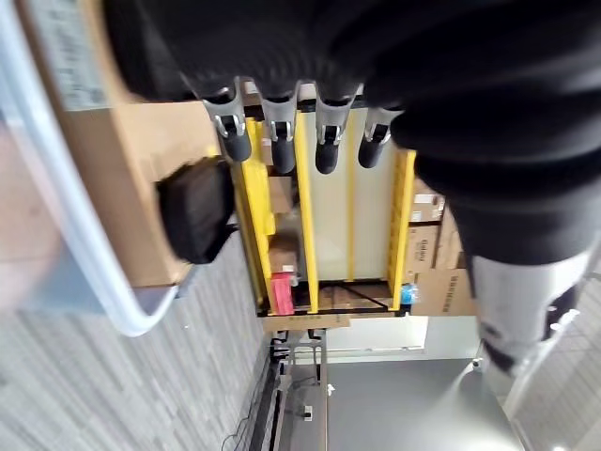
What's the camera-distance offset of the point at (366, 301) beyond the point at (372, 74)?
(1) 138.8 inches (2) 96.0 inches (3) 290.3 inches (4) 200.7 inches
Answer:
(2)
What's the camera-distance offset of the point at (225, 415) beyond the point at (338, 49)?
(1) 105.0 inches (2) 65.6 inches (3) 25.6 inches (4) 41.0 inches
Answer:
(2)
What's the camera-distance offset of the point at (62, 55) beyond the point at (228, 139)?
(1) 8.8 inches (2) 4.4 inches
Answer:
(2)
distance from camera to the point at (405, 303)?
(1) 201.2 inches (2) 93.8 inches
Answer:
(2)
